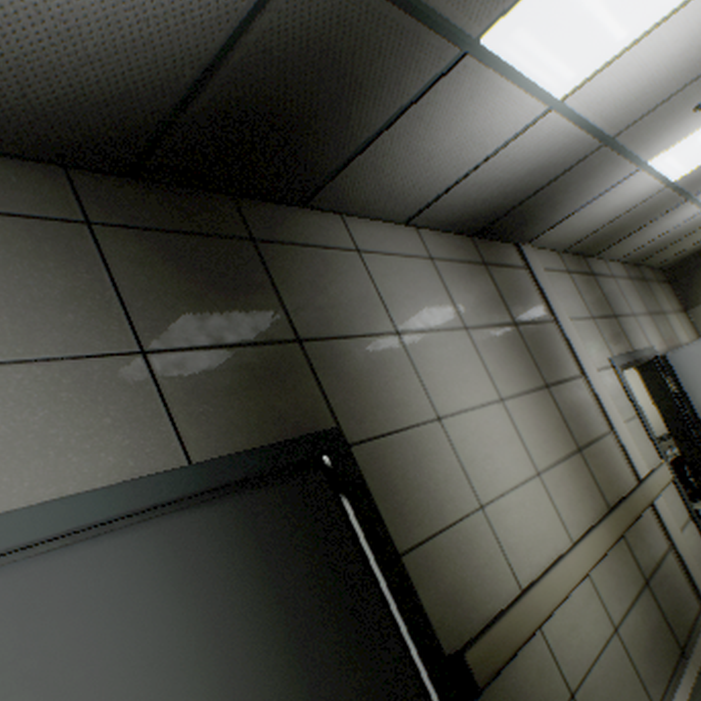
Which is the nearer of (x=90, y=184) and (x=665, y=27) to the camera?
(x=90, y=184)

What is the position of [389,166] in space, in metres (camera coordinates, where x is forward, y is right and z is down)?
(3.35, 0.17, -0.85)

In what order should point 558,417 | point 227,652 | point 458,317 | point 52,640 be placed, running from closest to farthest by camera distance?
point 52,640, point 227,652, point 458,317, point 558,417

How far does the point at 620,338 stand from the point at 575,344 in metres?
1.56

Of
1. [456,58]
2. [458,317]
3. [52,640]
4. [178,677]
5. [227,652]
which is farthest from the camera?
[458,317]

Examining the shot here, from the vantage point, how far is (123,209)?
238 cm

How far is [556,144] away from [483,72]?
126 cm

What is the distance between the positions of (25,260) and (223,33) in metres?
0.89

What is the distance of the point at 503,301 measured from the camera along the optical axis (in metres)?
4.84

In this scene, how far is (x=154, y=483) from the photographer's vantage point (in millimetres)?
1839

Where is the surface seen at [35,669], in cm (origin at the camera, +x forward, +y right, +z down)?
(135, -72, 73)

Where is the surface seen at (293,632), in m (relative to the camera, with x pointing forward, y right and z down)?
(1.95, -0.18, 0.90)

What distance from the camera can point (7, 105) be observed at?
1.91m

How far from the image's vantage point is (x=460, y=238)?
480cm

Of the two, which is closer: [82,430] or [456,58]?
[82,430]

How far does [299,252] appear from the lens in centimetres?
312

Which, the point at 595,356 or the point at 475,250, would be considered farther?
the point at 595,356

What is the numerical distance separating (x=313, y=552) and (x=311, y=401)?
658 millimetres

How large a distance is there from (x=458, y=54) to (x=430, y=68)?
0.13 meters

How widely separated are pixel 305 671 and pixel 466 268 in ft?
10.6

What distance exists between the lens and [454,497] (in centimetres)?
308

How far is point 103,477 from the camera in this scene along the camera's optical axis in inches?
68.9

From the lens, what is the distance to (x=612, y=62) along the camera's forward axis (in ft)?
11.5
